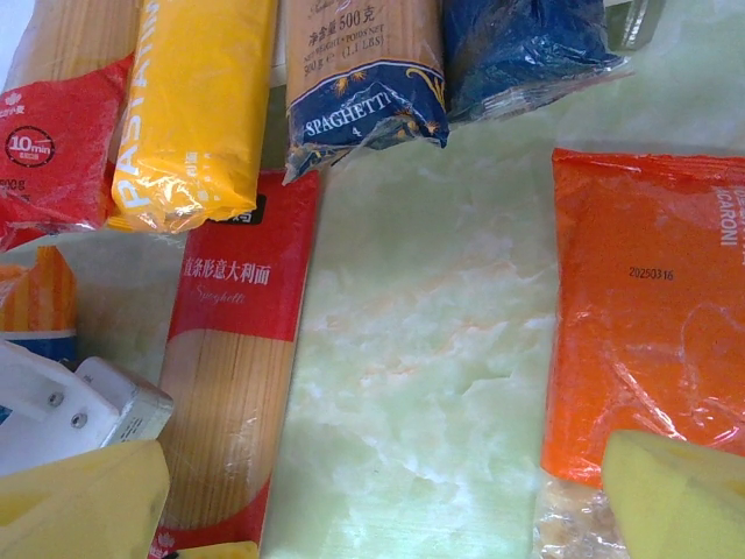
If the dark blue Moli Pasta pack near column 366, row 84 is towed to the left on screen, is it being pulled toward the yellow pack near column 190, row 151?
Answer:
yes
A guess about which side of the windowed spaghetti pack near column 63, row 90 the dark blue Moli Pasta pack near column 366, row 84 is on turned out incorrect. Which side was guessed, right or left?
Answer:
left
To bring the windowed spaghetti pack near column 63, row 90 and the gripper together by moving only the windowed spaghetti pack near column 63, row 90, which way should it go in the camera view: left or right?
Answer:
right
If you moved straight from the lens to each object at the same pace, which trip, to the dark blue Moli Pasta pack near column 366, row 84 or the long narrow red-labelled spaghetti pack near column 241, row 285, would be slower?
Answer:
the long narrow red-labelled spaghetti pack
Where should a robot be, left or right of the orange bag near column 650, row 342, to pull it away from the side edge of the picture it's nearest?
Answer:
left
